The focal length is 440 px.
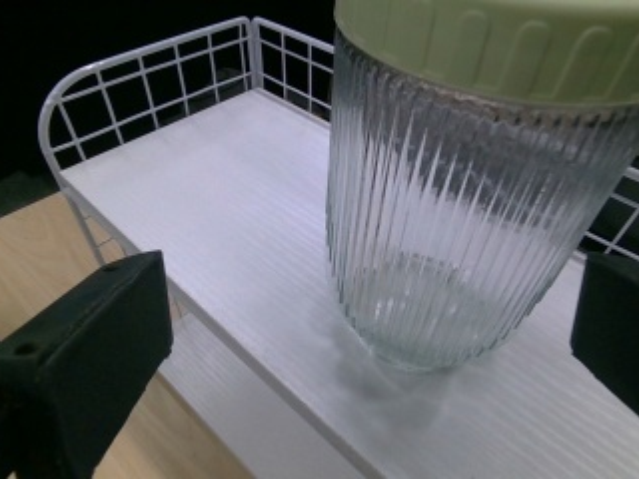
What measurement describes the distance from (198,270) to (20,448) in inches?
5.68

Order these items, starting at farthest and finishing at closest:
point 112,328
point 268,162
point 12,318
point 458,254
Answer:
1. point 12,318
2. point 268,162
3. point 458,254
4. point 112,328

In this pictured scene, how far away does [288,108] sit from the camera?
1.028 feet

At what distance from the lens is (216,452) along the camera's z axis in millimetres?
338

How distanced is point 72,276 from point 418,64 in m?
0.47

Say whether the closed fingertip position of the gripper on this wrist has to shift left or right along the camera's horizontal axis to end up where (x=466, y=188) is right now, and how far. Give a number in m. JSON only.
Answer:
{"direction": "right", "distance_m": 0.020}

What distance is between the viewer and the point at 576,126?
8.0 centimetres

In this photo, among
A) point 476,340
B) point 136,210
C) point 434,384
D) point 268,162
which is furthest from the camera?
point 268,162

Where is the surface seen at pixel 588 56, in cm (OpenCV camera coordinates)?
(4.4, -3.0, 7.0)

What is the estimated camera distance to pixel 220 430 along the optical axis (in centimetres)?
33.4

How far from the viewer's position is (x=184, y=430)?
35.0cm

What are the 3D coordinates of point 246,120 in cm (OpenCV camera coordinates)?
(-5.0, -8.2, 30.0)

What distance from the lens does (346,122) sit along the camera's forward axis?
0.11 metres

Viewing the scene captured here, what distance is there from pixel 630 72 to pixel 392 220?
56 millimetres

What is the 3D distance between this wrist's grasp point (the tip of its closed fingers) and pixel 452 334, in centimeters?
3.9

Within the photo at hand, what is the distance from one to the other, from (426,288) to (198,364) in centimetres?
30.2

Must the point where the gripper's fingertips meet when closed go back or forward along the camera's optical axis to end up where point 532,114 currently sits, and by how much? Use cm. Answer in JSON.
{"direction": "back", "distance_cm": 3.4}

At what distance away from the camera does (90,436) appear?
6.7 centimetres

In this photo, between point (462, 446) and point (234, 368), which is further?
point (234, 368)

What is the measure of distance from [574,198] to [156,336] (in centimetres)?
9.3

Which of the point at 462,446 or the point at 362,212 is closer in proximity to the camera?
the point at 362,212

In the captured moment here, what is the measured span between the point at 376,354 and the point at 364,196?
0.09 m

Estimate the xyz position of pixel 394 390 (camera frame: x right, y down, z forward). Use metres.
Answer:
(0.029, 0.057, 0.164)

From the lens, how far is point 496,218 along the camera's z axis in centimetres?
9.6

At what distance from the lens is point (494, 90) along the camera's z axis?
0.253 feet

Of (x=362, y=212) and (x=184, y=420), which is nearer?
(x=362, y=212)

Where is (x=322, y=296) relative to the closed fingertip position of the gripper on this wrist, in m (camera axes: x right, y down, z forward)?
(-0.010, 0.019, 0.083)
